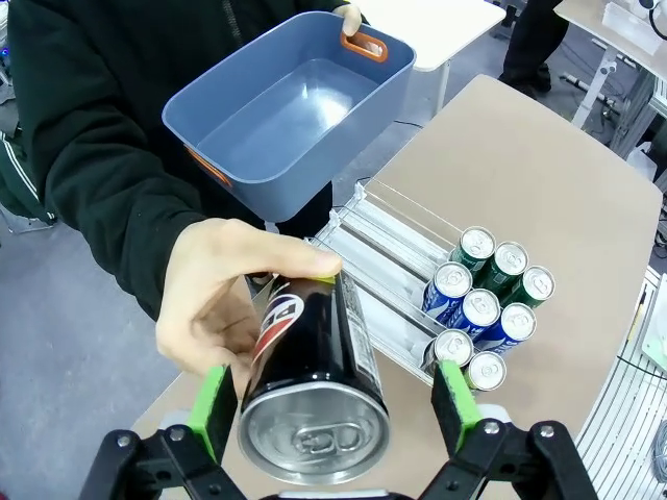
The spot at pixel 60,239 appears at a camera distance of 70 in.
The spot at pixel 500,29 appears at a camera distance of 98 in.
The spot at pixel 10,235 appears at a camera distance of 71 in.
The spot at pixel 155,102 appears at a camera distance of 18 in.
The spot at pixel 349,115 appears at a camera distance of 15 in.
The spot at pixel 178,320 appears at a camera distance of 8 in.
